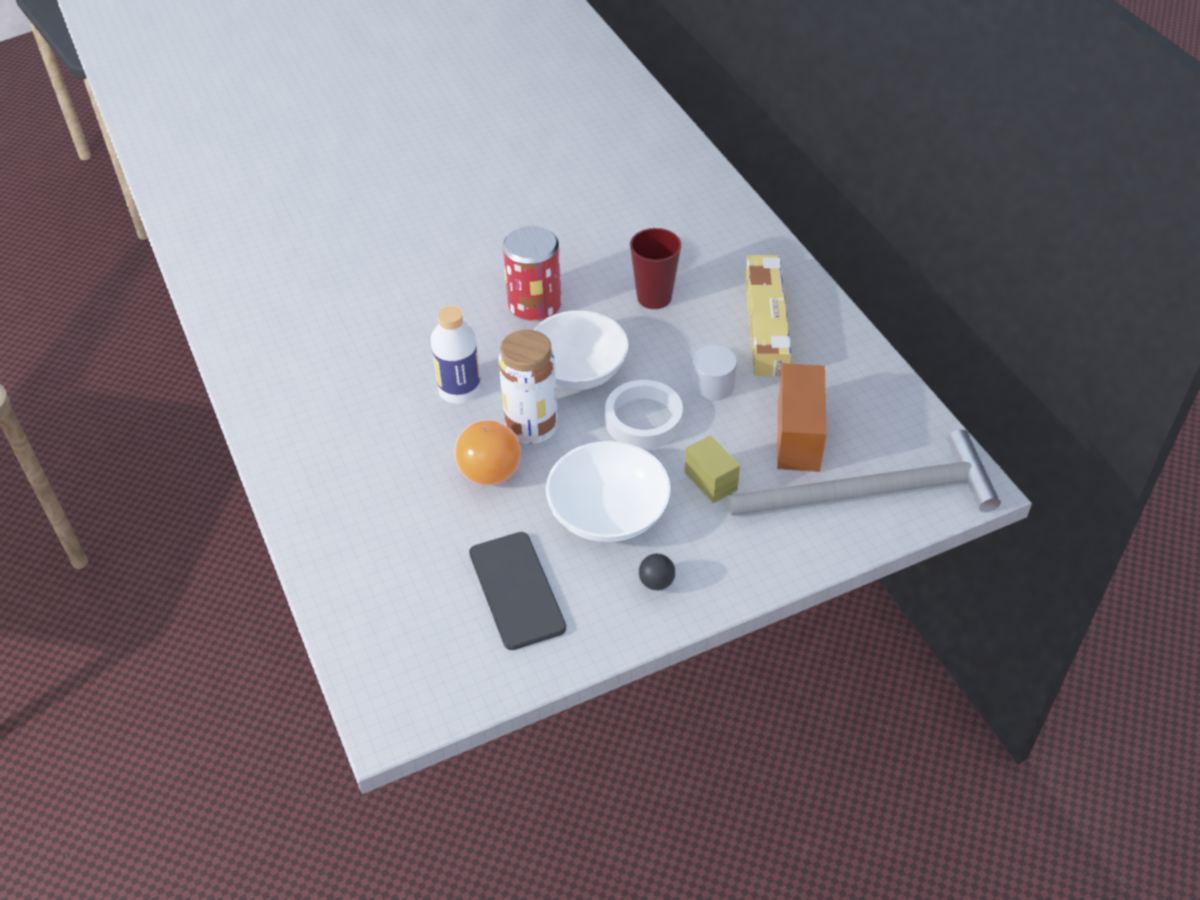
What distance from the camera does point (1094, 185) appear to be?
157.4cm

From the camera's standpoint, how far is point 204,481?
2.64 m

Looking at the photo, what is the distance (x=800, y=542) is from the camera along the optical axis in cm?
155.6

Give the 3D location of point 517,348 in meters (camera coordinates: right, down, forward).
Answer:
(-0.097, -0.119, 1.572)

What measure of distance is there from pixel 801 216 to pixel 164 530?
4.360 ft

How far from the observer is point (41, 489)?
7.644ft

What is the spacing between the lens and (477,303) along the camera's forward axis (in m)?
1.83

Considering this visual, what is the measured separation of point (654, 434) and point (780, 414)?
0.509 ft

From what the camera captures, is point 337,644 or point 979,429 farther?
point 979,429

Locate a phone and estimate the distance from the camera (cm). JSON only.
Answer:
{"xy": [517, 591], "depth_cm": 150.5}

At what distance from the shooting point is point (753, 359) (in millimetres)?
1739

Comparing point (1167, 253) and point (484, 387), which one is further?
point (484, 387)

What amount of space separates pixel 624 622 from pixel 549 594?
9.0 cm

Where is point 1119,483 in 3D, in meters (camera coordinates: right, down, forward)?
(0.666, 0.043, 1.717)

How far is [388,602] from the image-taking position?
59.36 inches

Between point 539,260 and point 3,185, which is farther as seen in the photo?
point 3,185

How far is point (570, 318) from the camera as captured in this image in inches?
69.08

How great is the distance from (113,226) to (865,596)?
195.8 cm
